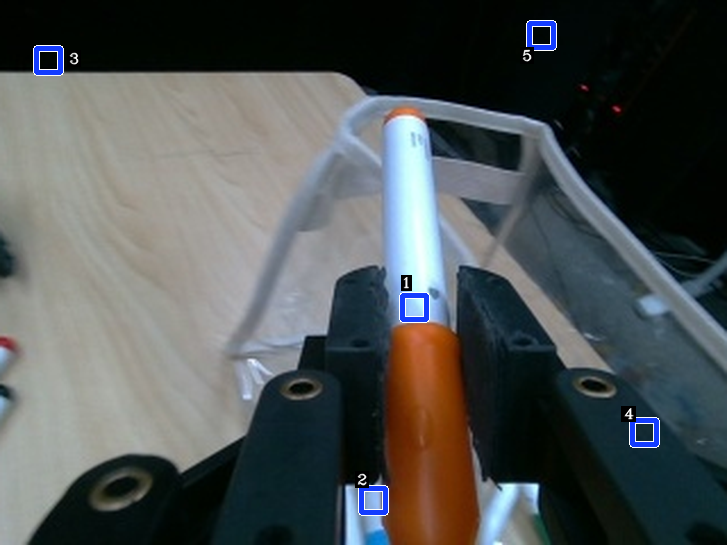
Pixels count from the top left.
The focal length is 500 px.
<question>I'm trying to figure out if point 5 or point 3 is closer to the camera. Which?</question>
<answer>Pretty sure it's point 3.</answer>
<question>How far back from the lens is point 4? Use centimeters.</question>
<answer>Its depth is about 5.8 centimetres.</answer>
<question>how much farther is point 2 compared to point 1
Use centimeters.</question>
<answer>Point 2 is 19.4 centimetres farther back.</answer>
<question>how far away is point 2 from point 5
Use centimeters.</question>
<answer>Best guess: 149.9 centimetres.</answer>
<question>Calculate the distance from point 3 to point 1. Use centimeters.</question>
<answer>Looks like 126.4 centimetres.</answer>
